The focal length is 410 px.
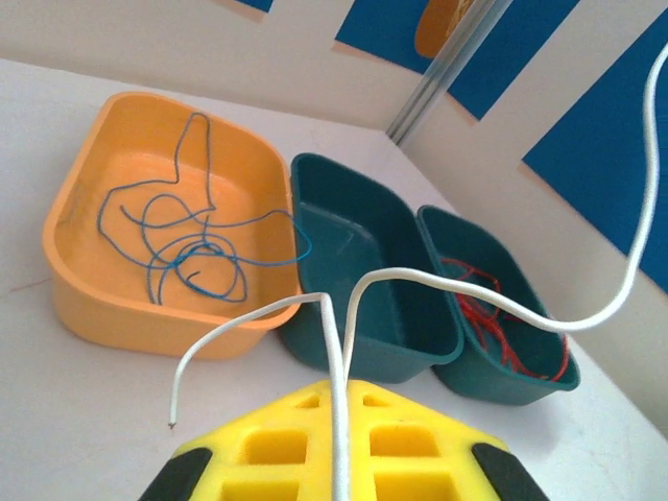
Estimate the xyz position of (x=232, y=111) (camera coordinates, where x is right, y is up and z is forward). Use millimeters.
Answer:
(-142, 192, 568)

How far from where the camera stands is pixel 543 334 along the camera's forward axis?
46.3 centimetres

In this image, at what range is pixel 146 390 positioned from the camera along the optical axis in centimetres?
25.6

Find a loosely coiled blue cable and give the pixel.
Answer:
(188, 255)

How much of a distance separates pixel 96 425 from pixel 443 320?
0.924ft

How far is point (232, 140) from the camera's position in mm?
415

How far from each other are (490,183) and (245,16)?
503 millimetres

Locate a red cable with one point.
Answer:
(495, 329)

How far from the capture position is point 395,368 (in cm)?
32.7

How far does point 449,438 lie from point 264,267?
0.995ft

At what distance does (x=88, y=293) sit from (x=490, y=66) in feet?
2.508

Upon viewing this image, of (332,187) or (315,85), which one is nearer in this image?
(332,187)

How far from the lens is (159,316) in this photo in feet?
0.744

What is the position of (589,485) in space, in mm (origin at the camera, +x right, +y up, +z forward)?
(256, -237, 408)

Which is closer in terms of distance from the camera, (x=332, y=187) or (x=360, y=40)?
(x=332, y=187)

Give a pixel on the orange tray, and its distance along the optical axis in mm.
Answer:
(137, 324), 235 mm

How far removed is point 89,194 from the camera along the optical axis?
30.8 cm

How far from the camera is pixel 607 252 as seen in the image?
25.39 inches

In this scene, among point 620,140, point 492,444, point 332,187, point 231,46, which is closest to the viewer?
point 492,444

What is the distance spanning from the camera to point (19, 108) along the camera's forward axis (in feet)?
1.201
